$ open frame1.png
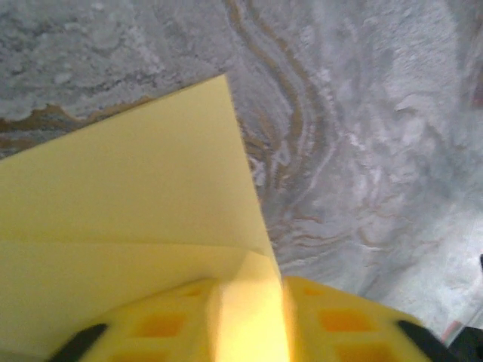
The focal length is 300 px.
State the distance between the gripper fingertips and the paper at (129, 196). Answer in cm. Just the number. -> 4.9
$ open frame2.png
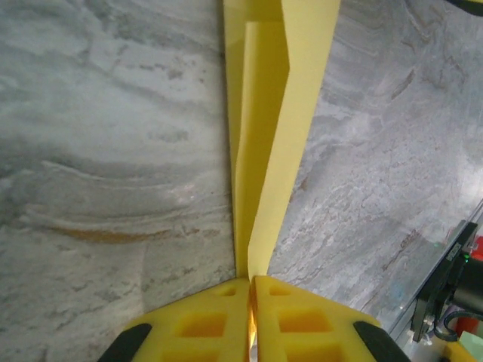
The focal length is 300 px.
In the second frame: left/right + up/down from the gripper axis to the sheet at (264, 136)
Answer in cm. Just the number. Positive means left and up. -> -0.3, 5.0
